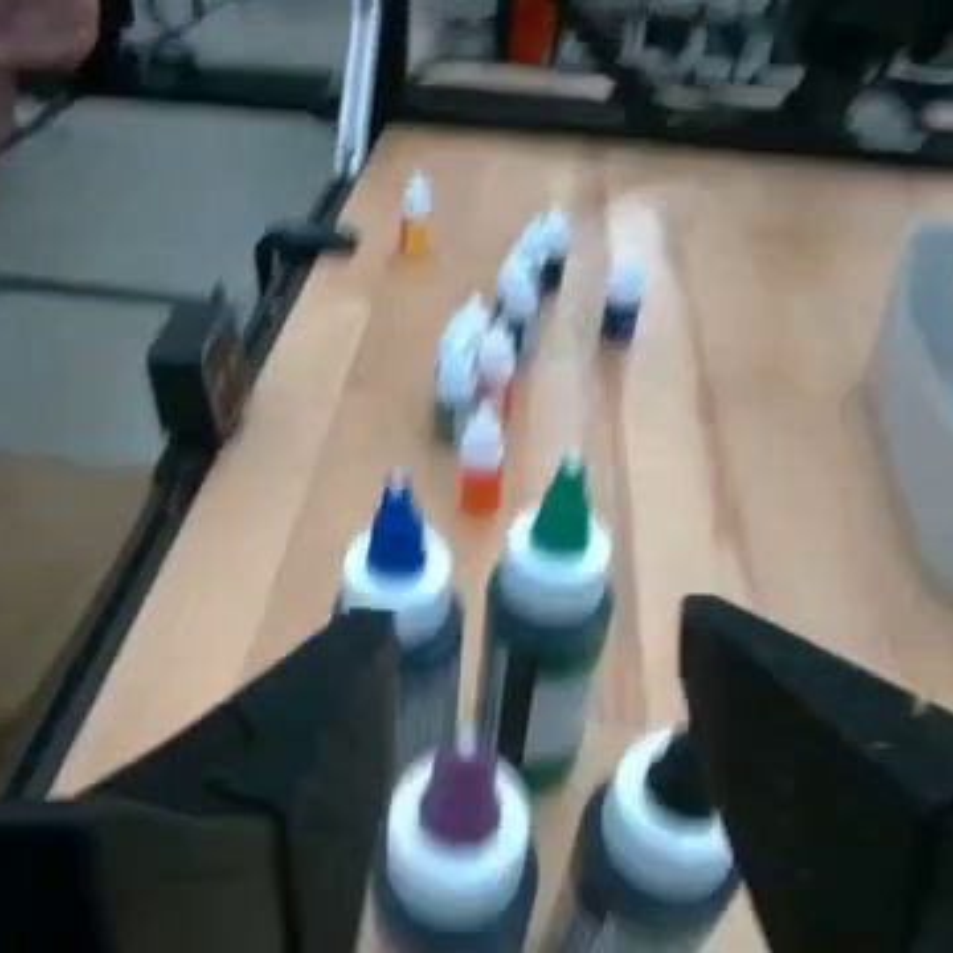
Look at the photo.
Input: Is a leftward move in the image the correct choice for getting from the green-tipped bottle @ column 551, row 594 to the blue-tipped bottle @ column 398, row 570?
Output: yes
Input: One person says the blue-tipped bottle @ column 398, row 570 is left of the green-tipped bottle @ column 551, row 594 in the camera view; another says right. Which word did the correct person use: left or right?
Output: left
